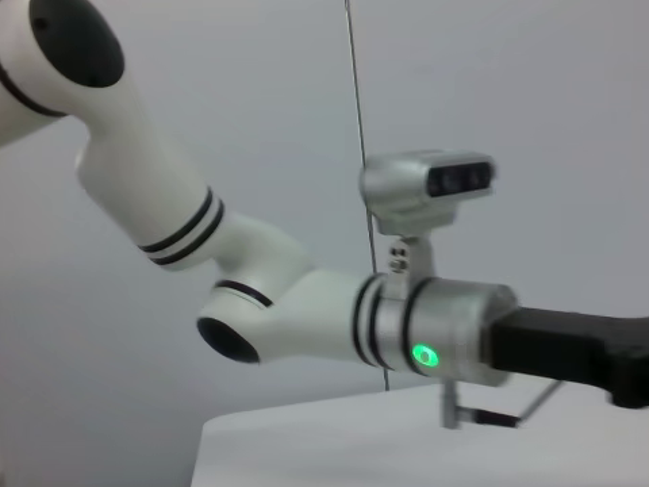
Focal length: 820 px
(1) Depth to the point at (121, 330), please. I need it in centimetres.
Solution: 83.4
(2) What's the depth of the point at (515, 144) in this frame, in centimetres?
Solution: 84.9
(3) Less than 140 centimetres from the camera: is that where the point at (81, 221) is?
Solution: Yes.
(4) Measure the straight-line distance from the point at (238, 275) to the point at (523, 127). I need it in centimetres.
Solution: 39.6
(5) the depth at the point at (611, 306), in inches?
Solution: 34.5
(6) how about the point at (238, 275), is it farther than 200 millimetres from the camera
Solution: Yes.
